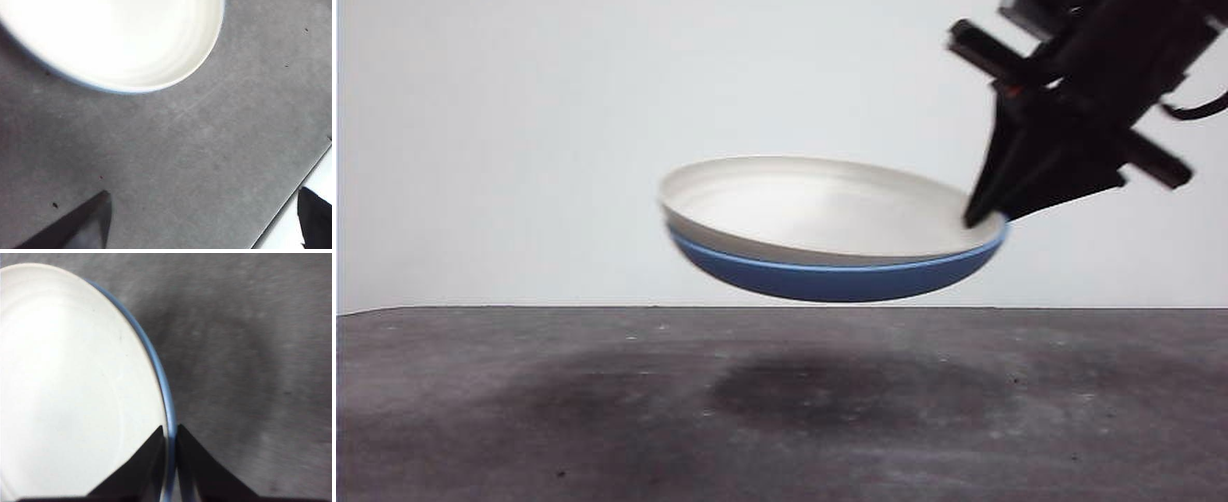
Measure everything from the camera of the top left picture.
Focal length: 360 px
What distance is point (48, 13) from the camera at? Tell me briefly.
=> The depth of point (48, 13) is 12.8in.
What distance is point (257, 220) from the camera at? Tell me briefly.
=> The depth of point (257, 220) is 14.3in.
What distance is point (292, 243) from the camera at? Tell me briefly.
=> The depth of point (292, 243) is 14.3in.
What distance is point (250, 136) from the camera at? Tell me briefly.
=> The depth of point (250, 136) is 15.7in.
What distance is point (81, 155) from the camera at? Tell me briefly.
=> The depth of point (81, 155) is 13.2in.
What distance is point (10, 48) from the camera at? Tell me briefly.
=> The depth of point (10, 48) is 13.6in.
